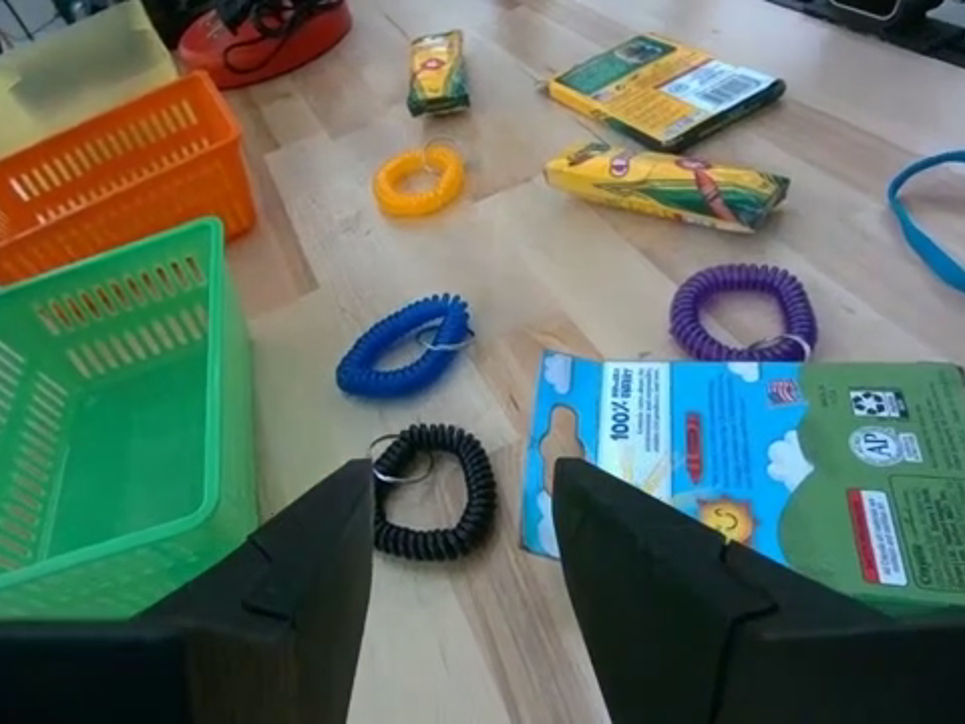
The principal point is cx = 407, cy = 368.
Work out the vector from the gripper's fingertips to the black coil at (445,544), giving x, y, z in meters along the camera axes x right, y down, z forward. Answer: (0.002, 0.036, 0.093)
